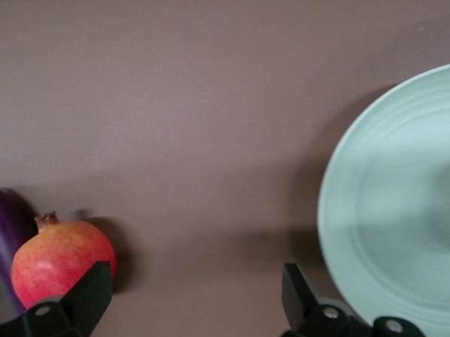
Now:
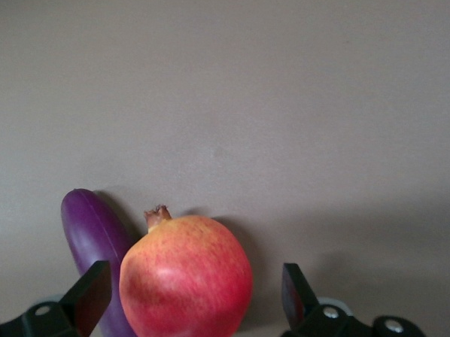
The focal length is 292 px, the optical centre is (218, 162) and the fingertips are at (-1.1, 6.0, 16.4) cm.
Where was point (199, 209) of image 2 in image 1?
[86, 210]
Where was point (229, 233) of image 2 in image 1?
[98, 235]
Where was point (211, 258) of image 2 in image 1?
[75, 258]
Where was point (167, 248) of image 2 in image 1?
[43, 251]
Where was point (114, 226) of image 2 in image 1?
[16, 221]
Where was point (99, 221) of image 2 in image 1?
[3, 218]
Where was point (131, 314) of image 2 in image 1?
[17, 291]
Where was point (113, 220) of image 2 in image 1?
[16, 216]
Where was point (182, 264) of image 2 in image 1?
[51, 262]
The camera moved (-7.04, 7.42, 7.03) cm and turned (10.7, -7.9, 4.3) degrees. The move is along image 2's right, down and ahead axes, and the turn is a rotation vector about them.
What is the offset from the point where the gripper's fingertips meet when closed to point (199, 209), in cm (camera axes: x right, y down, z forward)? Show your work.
Same point in image 1: (86, 210)
Lens distortion: small
Without the rotation = (86, 210) rotated by (-10.7, 7.9, -4.3) degrees = (133, 273)
Shift in x = 133 - 199 = -66 px
Pixels from centre = 133 - 218 = -85 px
Depth = (focal length * move right - pixels from centre * move ahead) / shift = (292 * (-7.04) - (-85) * 7.03) / (-66) = (-2055.68 - (-597.55)) / (-66) = -1458.13 / (-66) = 22.1 cm
Right of the camera = (x - centre x) * depth / focal length = (199 - 218) * 22.1 / 292 = -1.4 cm
Down from the camera = (y - centre y) * depth / focal length = (209 - 162) * 22.1 / 292 = 3.6 cm
Offset = (right, down, depth) - fingertips = (-1.4, 3.6, 22.1) - (-1.1, 6.0, 16.4) = (-0.3, -2.4, 5.7) cm
Between the fingers? no
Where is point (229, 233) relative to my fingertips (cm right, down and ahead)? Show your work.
Same point in image 1: (98, 235)
Lens distortion: small
Without the rotation = (98, 235) rotated by (-10.7, 7.9, -4.3) degrees = (144, 299)
Shift in x = 144 - 229 = -85 px
Pixels from centre = 144 - 218 = -74 px
Depth = (focal length * move right - pixels from centre * move ahead) / shift = (292 * (-7.04) - (-74) * 7.03) / (-85) = (-2055.68 - (-520.22)) / (-85) = -1535.46 / (-85) = 18.1 cm
Right of the camera = (x - centre x) * depth / focal length = (229 - 218) * 18.1 / 292 = 0.7 cm
Down from the camera = (y - centre y) * depth / focal length = (233 - 162) * 18.1 / 292 = 4.4 cm
Offset = (right, down, depth) - fingertips = (0.7, 4.4, 18.1) - (-1.1, 6.0, 16.4) = (1.8, -1.6, 1.7) cm
Between the fingers? no
